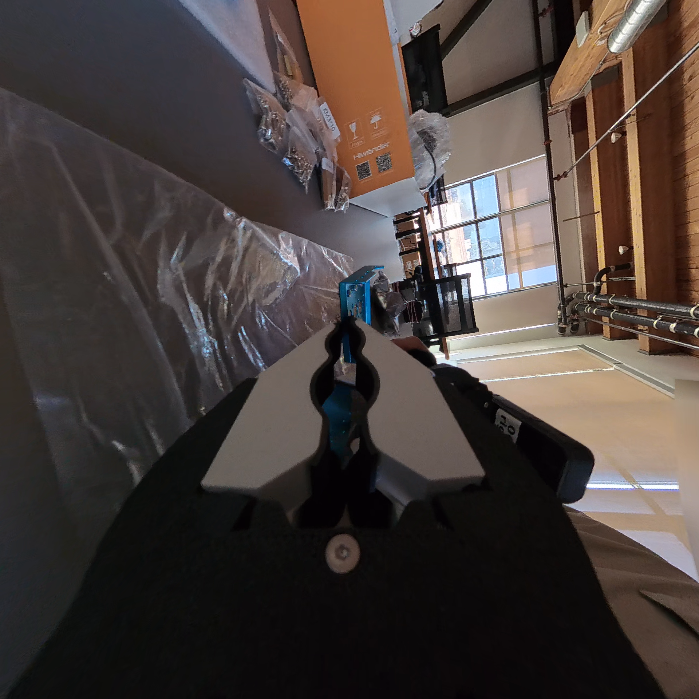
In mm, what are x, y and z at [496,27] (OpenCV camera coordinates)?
(2376, -5220, 4754)

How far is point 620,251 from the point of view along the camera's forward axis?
13.734 feet

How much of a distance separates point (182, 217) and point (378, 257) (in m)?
0.402

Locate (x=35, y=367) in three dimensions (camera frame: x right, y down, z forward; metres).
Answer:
(-0.086, 0.005, 0.080)

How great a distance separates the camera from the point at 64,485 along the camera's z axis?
83 millimetres

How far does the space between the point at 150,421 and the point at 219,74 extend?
198mm

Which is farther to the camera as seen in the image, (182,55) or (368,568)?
(182,55)

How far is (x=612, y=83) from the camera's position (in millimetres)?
4118

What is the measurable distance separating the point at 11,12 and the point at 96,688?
0.538 ft

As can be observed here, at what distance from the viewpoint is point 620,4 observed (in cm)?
305.2

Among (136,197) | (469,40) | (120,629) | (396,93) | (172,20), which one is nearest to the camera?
(120,629)

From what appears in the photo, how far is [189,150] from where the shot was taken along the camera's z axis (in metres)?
0.142

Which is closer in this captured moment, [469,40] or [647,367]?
[647,367]

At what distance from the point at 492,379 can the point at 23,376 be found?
4.958 m

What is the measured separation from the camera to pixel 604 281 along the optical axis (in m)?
4.443

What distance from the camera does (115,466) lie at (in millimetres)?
95

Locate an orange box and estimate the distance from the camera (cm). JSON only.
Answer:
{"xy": [359, 94], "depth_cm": 31.4}

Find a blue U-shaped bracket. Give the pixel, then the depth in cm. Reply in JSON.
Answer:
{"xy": [355, 299], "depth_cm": 14.7}

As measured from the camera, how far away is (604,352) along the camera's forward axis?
419.8cm
